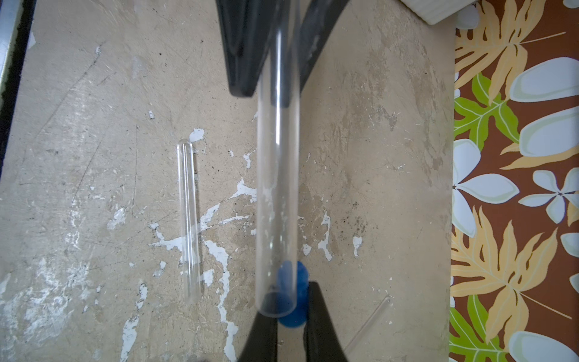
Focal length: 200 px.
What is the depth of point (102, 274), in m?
0.175
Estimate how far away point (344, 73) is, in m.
0.324
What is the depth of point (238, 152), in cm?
23.6
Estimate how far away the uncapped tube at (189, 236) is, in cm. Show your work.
True span ≈ 15.4 cm
Edge pixels: (183, 140), (194, 300)
Apparent span = √((194 − 183)² + (300 − 140)²) = 160 px
Distance = focal length × true span / apparent span = 200 × 15.4 / 160 = 19.2 cm
